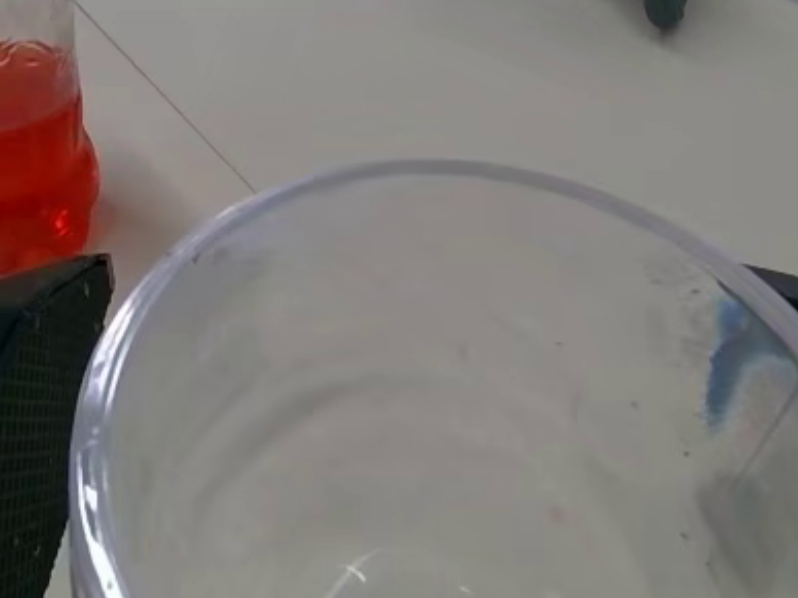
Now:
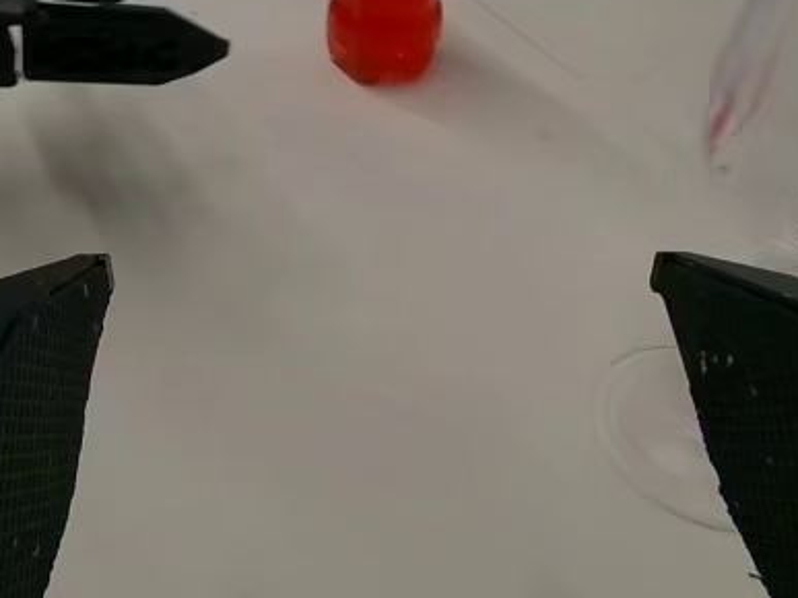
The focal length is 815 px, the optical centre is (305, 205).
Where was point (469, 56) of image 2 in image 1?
[145, 200]
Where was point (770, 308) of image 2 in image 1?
on the gripper
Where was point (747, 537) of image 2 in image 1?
on the gripper
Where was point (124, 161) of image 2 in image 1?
out of view
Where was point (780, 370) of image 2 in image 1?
on the gripper
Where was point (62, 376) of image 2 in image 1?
on the gripper
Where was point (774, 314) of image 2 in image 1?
on the gripper
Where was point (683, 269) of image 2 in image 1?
on the gripper
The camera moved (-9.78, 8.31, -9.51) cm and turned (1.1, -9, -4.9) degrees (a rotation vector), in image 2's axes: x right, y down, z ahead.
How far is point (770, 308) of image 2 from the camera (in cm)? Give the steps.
Match in image 1: it moves with the camera, so can't triangulate
Depth by eye ~ 8.0 cm
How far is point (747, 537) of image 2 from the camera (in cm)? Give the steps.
Match in image 1: it moves with the camera, so can't triangulate
Depth by eye ~ 8.2 cm
